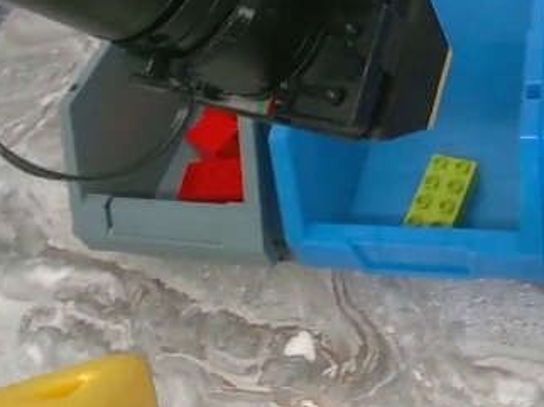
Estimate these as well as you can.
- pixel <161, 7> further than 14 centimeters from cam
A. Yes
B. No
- A
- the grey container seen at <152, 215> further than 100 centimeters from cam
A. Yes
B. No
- B
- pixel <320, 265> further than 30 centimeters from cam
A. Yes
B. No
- A
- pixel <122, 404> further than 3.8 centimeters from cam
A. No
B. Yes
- B
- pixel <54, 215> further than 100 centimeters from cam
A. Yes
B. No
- B
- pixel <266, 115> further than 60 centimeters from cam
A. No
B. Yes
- A
